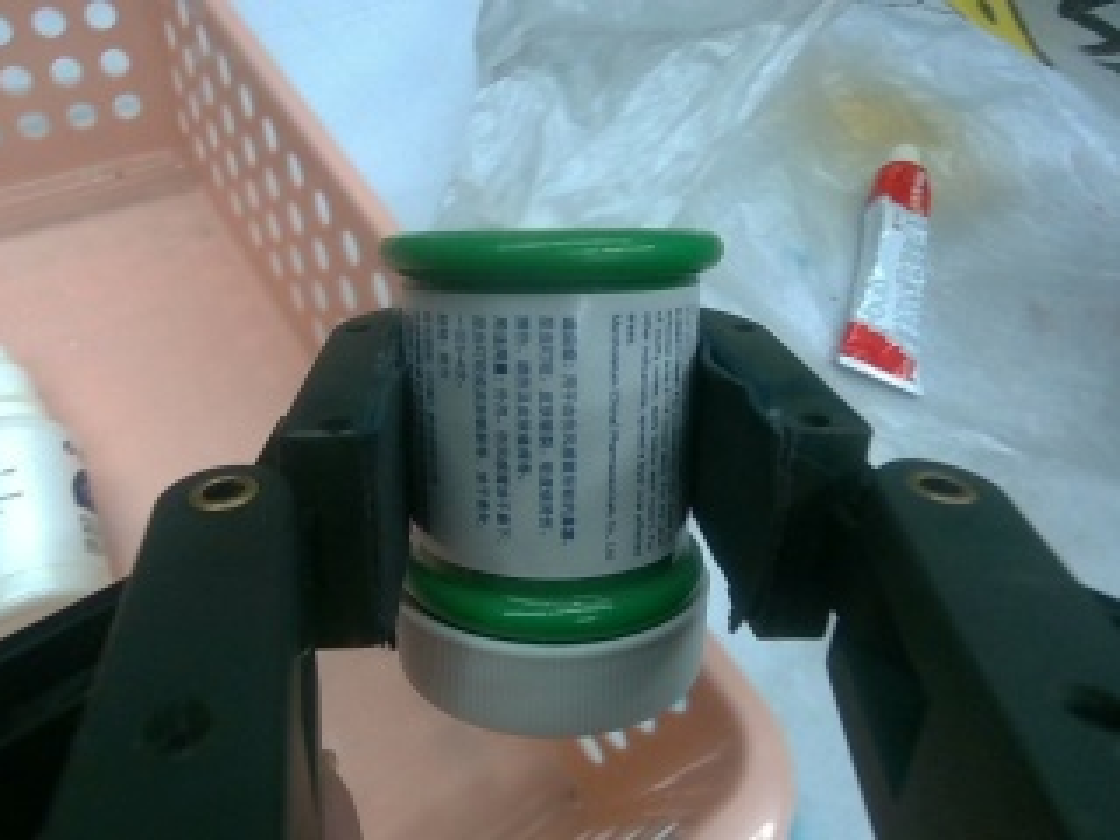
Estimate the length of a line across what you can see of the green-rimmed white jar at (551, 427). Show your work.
True size ≈ 5.8 cm
Opposite edges: (551, 232), (551, 733)
Size in pixels = 733 − 232 = 501 px
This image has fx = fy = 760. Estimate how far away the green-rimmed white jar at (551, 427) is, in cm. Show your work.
Depth = focal length × true size / size in pixels = 760 × 5.8 / 501 = 8.8 cm
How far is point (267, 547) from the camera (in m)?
0.069
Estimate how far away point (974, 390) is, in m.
0.285
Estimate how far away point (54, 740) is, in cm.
6.5
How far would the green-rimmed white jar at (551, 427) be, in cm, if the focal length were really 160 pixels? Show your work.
Depth = focal length × true size / size in pixels = 160 × 5.8 / 501 = 1.9 cm
